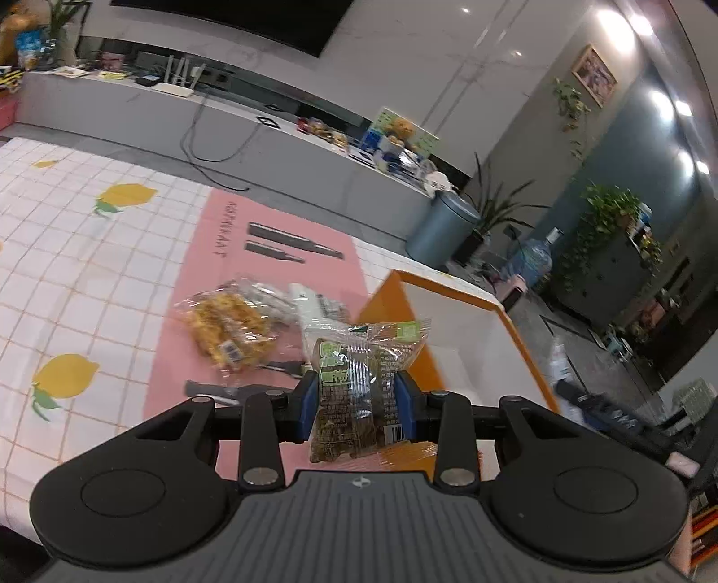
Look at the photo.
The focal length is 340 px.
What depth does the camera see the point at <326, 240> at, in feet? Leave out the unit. 2.0
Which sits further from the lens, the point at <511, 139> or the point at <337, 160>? point at <511, 139>
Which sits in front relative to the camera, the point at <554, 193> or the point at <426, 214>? point at <426, 214>
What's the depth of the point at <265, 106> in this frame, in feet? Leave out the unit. 5.1
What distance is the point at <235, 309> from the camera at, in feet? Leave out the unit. 1.1
